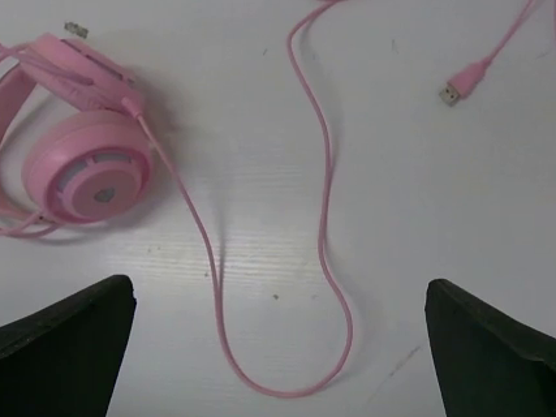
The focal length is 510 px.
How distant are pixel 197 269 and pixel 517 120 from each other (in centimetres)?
29.9

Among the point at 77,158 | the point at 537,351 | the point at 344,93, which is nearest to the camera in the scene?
the point at 537,351

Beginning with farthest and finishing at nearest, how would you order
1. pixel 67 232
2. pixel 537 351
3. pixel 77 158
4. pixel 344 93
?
pixel 67 232, pixel 344 93, pixel 77 158, pixel 537 351

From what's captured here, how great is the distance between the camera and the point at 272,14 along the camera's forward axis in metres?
0.481

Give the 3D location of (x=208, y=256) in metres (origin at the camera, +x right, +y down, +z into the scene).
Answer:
(-0.059, 0.041, 0.444)

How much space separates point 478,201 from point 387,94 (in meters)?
0.120

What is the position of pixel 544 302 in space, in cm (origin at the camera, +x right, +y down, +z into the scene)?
(20.6, 7.3, 38.3)

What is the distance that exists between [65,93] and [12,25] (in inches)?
8.26

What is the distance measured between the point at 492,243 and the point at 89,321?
353mm

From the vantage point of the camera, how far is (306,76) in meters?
0.463

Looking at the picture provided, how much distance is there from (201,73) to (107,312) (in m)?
0.389

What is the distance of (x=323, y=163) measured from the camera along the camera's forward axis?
445 mm

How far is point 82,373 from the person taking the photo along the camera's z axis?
116 mm

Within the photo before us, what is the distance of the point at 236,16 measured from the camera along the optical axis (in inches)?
19.28

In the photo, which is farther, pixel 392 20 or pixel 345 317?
pixel 392 20

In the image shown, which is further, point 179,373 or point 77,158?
point 179,373

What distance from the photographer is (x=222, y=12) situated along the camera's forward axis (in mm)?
494

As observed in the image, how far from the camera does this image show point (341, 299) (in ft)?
1.377

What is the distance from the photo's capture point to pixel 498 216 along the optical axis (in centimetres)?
40.3

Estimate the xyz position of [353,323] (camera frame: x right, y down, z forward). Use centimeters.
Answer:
(6.2, 9.5, 41.5)

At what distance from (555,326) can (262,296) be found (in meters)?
0.234

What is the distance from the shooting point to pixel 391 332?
1.335 feet

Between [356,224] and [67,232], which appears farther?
[67,232]
